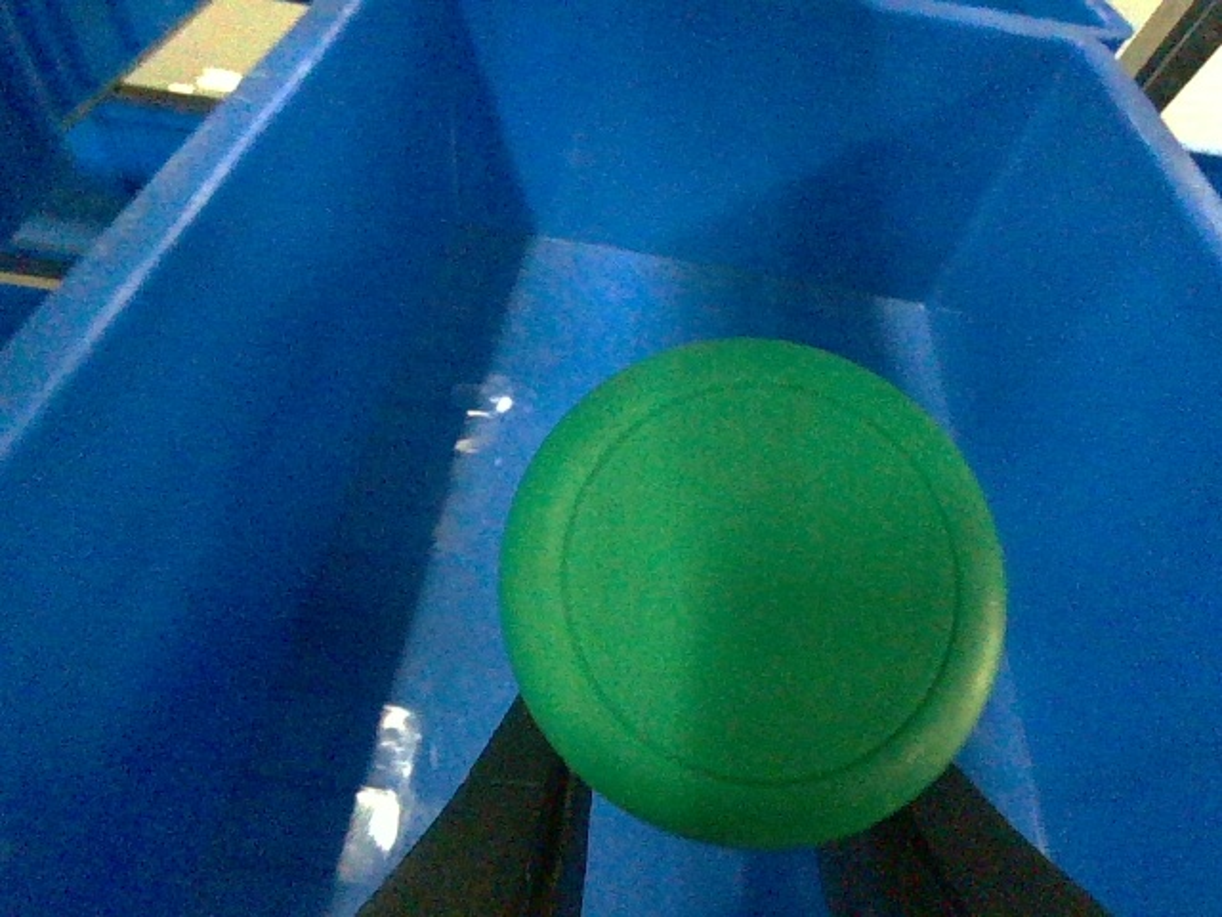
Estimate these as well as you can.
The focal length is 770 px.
> For my lab report, what is the width of the green button, in cm? Round it.
Roughly 4 cm.
> Find the depth of the green button. In cm, please. Round it.
Roughly 6 cm.
